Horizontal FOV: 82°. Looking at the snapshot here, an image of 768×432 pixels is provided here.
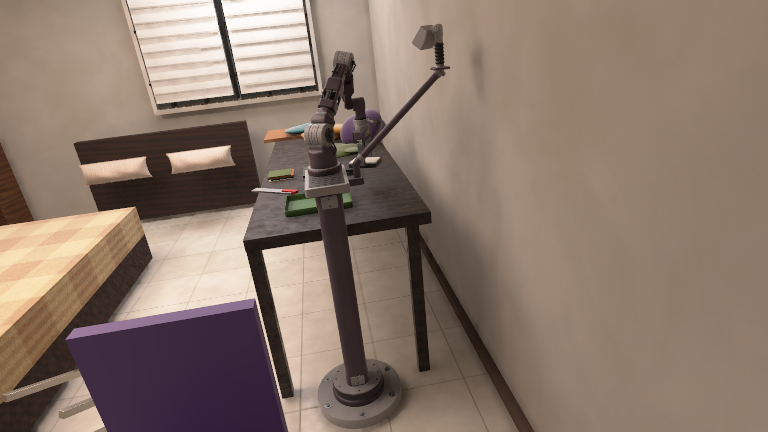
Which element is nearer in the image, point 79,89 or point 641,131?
point 641,131

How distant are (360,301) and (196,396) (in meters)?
1.579

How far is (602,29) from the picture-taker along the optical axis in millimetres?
898

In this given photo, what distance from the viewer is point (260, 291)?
5.747 ft

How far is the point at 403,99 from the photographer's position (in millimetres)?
3108

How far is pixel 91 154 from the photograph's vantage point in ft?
12.876

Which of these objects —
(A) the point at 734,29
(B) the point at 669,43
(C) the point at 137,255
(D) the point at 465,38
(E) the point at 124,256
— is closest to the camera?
(A) the point at 734,29

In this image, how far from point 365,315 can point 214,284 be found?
1.152 meters

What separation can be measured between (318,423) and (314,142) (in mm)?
1131

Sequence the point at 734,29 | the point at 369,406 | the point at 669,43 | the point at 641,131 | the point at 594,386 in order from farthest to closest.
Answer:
1. the point at 369,406
2. the point at 594,386
3. the point at 641,131
4. the point at 669,43
5. the point at 734,29

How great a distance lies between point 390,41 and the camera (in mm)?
3262

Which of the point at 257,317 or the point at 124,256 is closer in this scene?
the point at 257,317

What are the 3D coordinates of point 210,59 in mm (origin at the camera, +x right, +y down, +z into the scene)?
(-1528, -1379, 3923)

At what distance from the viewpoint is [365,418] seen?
1.757 m

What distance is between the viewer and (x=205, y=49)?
388.8 centimetres

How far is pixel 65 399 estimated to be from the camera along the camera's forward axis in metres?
2.098

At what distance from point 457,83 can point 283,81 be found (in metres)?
2.621

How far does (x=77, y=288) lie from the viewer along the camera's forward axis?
2376 millimetres

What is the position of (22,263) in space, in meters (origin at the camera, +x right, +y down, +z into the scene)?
(-2.009, 0.264, 2.475)

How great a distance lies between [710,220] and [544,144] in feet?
1.787

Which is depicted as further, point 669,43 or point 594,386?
point 594,386

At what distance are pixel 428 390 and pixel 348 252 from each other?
760 mm

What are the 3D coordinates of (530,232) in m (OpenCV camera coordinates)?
(0.455, 0.051, 1.382)
